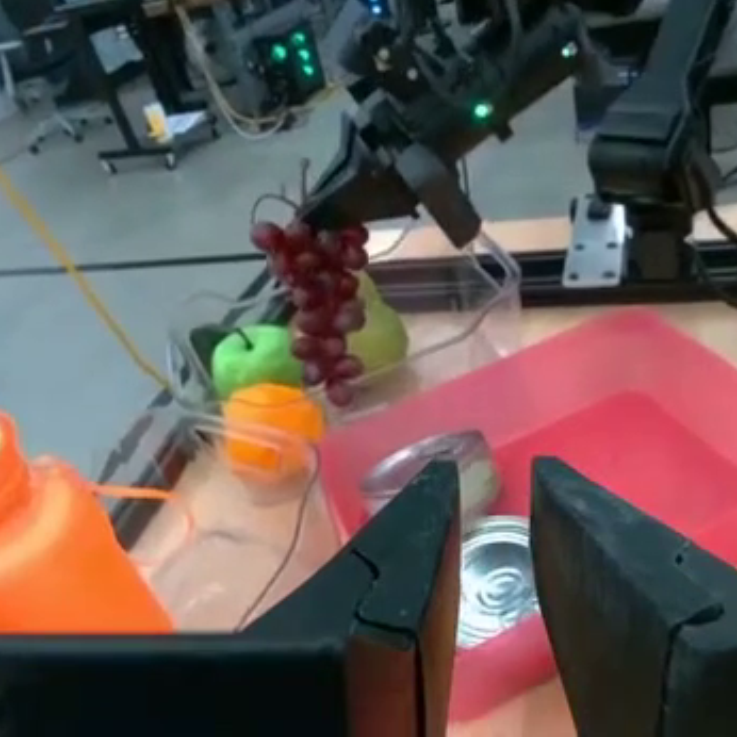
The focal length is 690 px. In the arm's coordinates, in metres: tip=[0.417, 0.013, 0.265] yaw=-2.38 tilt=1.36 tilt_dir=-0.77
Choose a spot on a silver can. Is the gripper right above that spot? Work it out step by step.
Silver can: at (497, 601)
Spot straight below the gripper: below the picture
Gap right in the picture ~ -0.016 m
Gap up in the picture ~ 0.152 m
Picture right, in the arm's axes = (cos(yaw), sin(yaw)) = (cos(-2.38), sin(-2.38)) = (-0.724, -0.690)
Picture up, in the arm's axes = (-sin(yaw), cos(yaw)) = (0.690, -0.724)
Move = gap right * picture right + gap up * picture up = -0.016 * (-0.724, -0.690) + 0.152 * (0.690, -0.724) = (0.116, -0.099) m
Goal = tip + move = (0.417, 0.013) + (0.116, -0.099) = (0.533, -0.086) m
Length of the move = sqrt(0.116**2 + (-0.099)**2) = 0.153 m
Lined up (within 0.02 m)? 0.153 >= 0.02, so no
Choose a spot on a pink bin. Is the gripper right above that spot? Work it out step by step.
Pink bin: at (616, 397)
Spot straight below the gripper: below the picture
Gap right in the picture ~ 0.086 m
Gap up in the picture ~ 0.337 m
Picture right, in the arm's axes = (cos(yaw), sin(yaw)) = (cos(-2.38), sin(-2.38)) = (-0.724, -0.690)
Picture up, in the arm's axes = (-sin(yaw), cos(yaw)) = (0.690, -0.724)
Move = gap right * picture right + gap up * picture up = 0.086 * (-0.724, -0.690) + 0.337 * (0.690, -0.724) = (0.170, -0.303) m
Goal = tip + move = (0.417, 0.013) + (0.170, -0.303) = (0.587, -0.290) m
Length of the move = sqrt(0.170**2 + (-0.303)**2) = 0.347 m
Lined up (within 0.02 m)? 0.347 >= 0.02, so no
